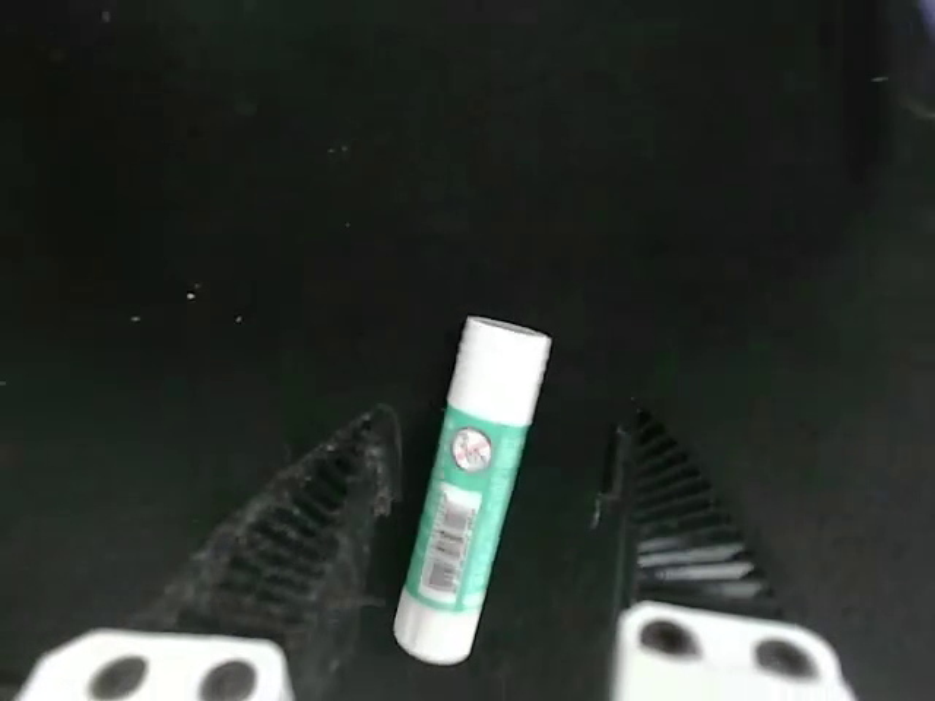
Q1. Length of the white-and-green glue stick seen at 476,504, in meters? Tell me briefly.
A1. close to 0.087 meters

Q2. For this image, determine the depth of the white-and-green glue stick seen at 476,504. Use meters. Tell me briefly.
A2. 0.155 meters or so.

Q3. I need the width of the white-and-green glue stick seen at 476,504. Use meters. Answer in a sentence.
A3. It's about 0.020 meters across.

